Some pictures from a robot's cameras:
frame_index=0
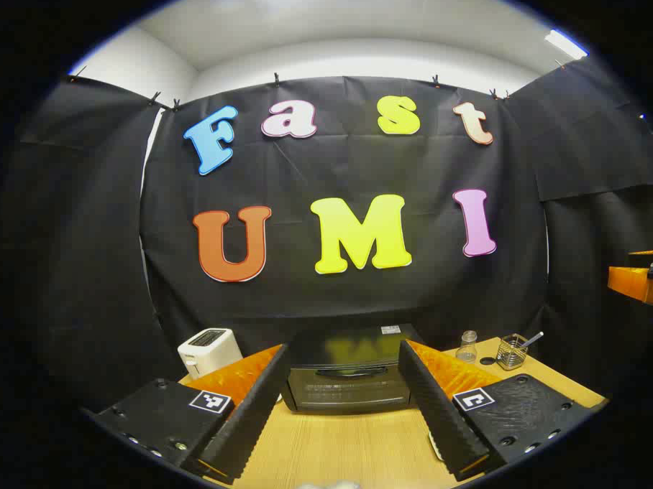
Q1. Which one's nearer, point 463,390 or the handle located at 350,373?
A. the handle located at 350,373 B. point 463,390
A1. B

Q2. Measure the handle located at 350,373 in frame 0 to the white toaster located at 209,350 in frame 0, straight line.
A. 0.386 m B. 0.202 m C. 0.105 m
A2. A

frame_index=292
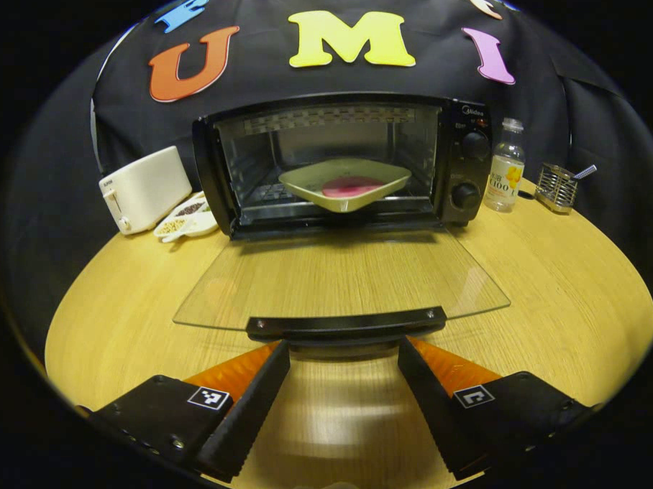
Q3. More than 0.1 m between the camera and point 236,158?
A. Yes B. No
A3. A

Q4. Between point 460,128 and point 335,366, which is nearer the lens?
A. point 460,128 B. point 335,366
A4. B

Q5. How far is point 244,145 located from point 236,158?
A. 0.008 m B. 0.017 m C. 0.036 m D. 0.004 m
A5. C

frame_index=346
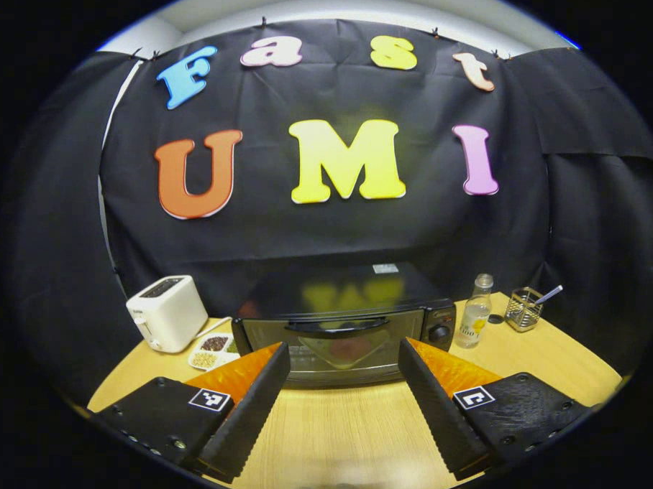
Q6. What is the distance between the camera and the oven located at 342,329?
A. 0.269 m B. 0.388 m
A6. A

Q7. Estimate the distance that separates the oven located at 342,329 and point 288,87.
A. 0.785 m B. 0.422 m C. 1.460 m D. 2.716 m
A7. A

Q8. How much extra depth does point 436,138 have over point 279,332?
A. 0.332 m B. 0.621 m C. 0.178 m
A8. A

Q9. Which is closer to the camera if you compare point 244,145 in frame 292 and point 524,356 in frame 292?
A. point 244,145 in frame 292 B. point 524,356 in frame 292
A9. B

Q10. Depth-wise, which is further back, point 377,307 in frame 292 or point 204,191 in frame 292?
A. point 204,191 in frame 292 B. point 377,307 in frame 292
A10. A

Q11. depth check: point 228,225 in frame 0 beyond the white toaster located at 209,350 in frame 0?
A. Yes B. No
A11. A

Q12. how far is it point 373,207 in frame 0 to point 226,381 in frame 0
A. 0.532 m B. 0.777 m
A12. B

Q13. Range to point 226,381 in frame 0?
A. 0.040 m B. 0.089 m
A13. B

